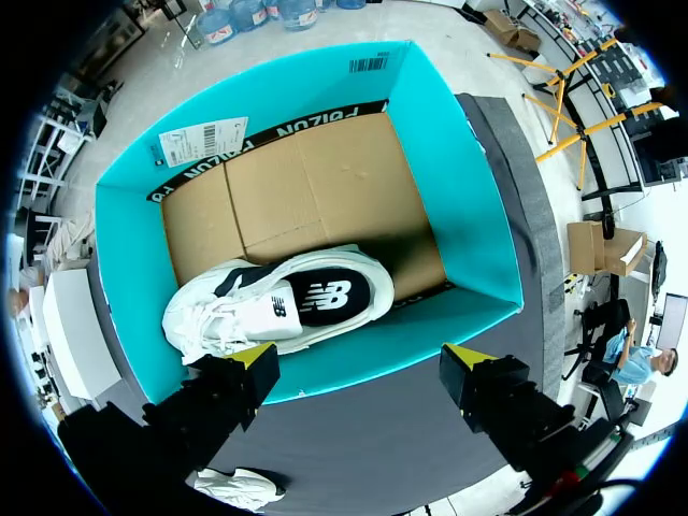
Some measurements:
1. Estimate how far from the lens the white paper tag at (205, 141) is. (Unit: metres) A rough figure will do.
It's about 0.20 m away.
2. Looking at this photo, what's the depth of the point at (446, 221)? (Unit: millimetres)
It's about 254 mm away.
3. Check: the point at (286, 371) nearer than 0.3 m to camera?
yep
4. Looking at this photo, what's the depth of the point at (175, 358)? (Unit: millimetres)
Somewhere near 210 mm.
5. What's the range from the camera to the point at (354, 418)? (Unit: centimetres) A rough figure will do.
Roughly 31 cm from the viewpoint.
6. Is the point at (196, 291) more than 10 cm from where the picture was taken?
yep
